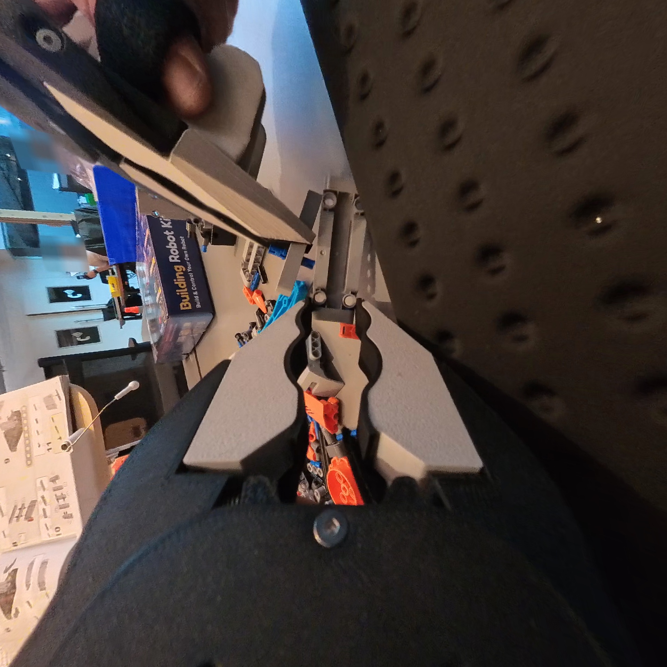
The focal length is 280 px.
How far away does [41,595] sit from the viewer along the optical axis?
287 mm

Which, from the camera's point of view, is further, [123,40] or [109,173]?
[109,173]

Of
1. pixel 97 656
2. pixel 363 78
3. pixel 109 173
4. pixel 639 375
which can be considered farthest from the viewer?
pixel 109 173

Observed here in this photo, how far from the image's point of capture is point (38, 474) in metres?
0.33

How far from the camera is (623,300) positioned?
0.07 m

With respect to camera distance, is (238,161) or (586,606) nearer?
(586,606)

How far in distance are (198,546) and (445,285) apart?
97mm

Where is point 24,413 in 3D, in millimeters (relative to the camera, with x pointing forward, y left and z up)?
(343, 379, -99)

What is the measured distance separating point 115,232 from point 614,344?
647mm

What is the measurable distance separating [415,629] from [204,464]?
4.9cm

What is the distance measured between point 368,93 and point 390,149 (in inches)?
1.03

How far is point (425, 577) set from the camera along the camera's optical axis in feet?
0.14

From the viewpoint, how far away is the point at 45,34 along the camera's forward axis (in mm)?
82

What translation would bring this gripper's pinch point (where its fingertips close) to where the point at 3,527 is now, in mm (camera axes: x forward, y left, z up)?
(182, 393, -247)

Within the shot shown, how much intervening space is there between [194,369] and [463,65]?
60.7 centimetres

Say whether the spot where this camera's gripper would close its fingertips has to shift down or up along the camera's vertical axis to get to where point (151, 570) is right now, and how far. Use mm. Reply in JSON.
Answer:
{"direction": "down", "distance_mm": 53}

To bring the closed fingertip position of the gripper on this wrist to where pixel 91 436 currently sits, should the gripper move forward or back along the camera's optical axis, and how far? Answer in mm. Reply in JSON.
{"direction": "forward", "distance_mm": 180}

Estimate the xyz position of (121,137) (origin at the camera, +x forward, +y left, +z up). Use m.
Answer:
(0.103, 0.078, 0.072)

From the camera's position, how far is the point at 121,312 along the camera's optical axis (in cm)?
415.0

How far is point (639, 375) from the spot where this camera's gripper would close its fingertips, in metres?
0.12

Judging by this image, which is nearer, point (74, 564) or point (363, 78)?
point (74, 564)

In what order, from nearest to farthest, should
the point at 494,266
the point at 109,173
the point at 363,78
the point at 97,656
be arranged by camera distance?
the point at 97,656
the point at 494,266
the point at 363,78
the point at 109,173

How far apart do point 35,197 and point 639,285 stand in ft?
22.23

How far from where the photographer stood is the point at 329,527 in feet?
0.17

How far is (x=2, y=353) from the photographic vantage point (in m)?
4.93

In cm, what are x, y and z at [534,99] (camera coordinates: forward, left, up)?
(7.2, -5.1, 6.0)

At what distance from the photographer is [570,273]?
0.07m
